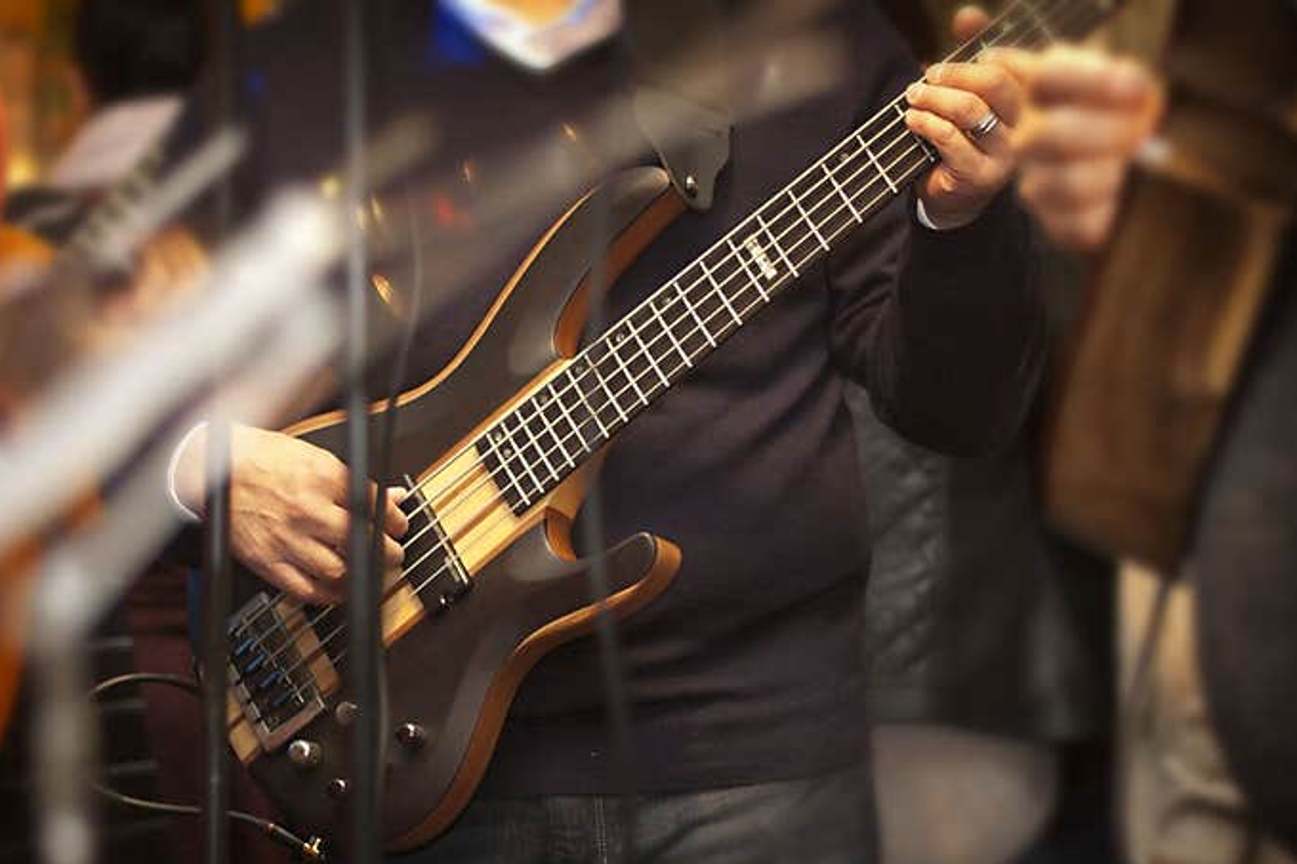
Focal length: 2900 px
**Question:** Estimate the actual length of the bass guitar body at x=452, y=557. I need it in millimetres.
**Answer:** 516 millimetres.

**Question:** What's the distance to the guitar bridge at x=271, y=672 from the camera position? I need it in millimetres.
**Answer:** 2043 millimetres.

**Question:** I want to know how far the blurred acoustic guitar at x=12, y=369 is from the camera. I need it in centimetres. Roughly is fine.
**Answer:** 218 centimetres.

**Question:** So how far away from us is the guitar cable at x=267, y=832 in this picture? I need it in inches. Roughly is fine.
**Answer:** 81 inches.

